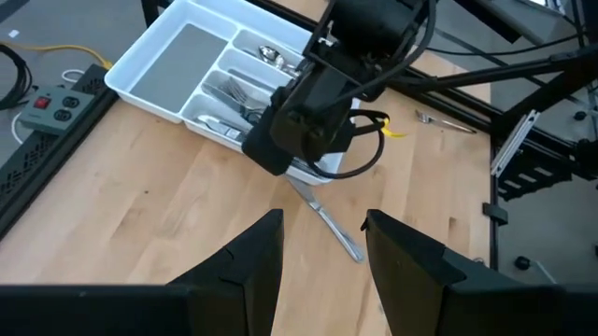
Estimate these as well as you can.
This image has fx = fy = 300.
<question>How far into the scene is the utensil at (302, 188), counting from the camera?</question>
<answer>It's roughly 518 millimeters from the lens.</answer>
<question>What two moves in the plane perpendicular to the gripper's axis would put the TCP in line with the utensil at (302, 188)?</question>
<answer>Move the gripper 10 millimeters left and 149 millimeters down.</answer>
